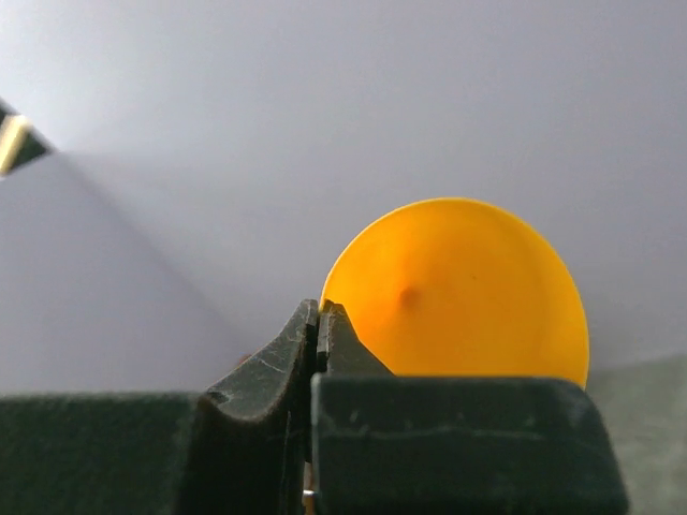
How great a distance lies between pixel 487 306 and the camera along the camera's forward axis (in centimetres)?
16.9

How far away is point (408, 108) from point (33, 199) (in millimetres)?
751

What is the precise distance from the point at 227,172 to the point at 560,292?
73.2 cm

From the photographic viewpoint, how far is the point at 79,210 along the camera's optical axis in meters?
0.951

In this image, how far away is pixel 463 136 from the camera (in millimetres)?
606

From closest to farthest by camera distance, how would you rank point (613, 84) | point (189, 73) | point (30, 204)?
point (613, 84) → point (189, 73) → point (30, 204)

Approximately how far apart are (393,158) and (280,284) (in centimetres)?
38.5

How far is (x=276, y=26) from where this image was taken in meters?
0.622

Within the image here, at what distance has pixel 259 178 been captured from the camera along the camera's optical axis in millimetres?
795

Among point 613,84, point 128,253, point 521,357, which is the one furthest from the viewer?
point 128,253

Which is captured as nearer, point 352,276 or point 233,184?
point 352,276

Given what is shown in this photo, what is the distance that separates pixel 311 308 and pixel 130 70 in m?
0.791

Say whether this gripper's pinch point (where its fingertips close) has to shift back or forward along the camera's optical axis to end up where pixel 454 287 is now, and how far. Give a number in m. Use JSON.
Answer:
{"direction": "forward", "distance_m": 0.023}

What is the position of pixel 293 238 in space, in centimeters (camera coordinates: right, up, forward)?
(-9.0, 3.4, 84.6)

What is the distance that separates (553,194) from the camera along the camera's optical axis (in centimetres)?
60.1

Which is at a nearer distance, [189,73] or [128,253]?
[189,73]

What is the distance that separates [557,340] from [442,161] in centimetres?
51.0

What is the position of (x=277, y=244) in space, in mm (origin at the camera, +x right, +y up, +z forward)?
(-123, 25, 870)

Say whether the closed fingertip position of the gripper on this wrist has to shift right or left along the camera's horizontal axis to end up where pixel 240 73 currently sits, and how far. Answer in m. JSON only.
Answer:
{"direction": "left", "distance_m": 0.146}

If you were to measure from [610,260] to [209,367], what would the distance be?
794 mm

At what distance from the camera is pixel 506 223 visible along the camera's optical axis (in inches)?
6.57

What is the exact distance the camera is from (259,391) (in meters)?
0.077

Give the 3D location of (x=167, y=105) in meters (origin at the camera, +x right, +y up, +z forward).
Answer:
(-0.295, 0.255, 0.778)

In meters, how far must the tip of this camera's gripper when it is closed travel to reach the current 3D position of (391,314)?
0.037

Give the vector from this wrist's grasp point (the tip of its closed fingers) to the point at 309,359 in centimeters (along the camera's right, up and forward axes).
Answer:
(-0.1, -0.5, -4.7)

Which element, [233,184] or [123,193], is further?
[123,193]

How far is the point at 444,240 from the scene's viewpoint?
0.175 meters
